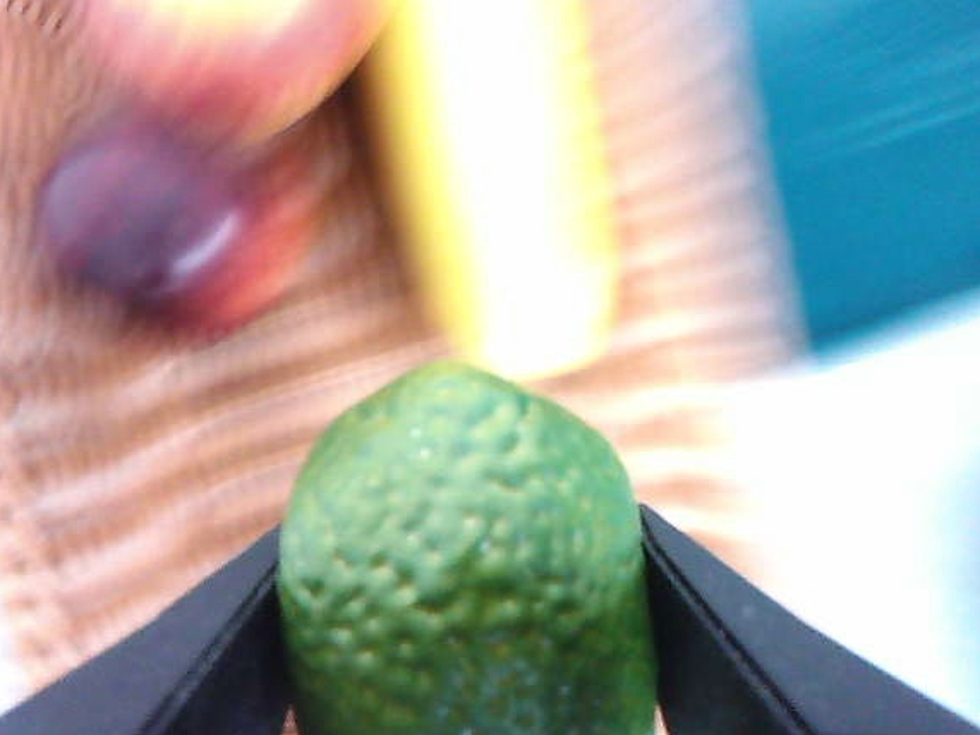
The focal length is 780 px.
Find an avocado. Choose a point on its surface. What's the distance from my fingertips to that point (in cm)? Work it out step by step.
Where the fingertips would meet: at (480, 530), depth ≈ 12.3 cm
Avocado: at (465, 567), depth ≈ 8.6 cm
Ahead = object depth - fingertip depth = 8.6 - 12.3 = -3.7 cm
Right of the fingertips ≈ -0.2 cm
Down from the fingertips ≈ -0.5 cm
Distance = sqrt(ahead^2 + right^2 + down^2) = sqrt((-3.7)^2 + (-0.2)^2 + (-0.5)^2) = 3.7 cm
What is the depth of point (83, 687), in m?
0.076
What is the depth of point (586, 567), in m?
0.091
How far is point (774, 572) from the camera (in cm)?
28.8
